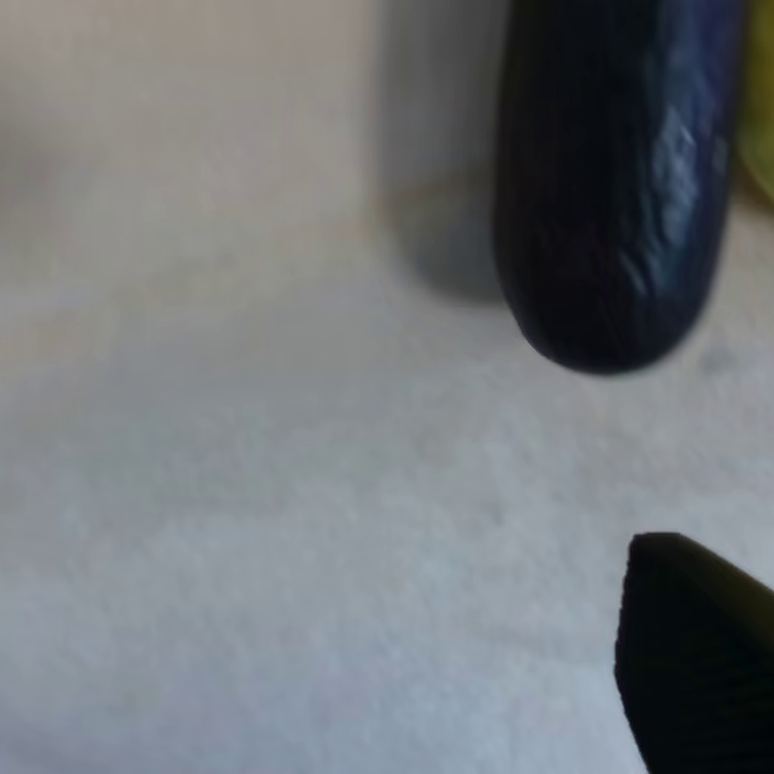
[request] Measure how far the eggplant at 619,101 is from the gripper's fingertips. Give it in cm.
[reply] 10.6
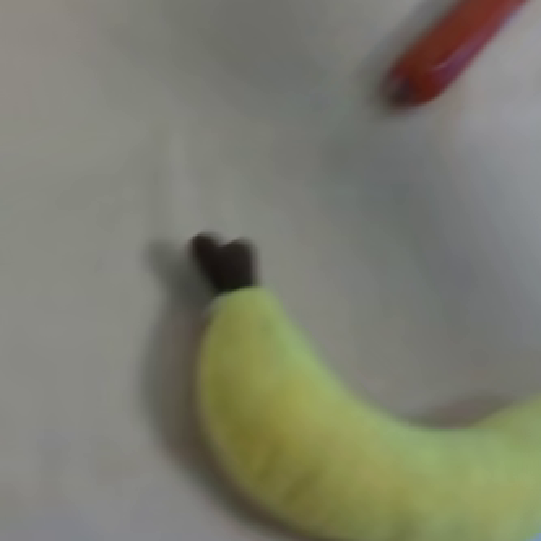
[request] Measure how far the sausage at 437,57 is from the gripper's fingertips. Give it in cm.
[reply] 38.7
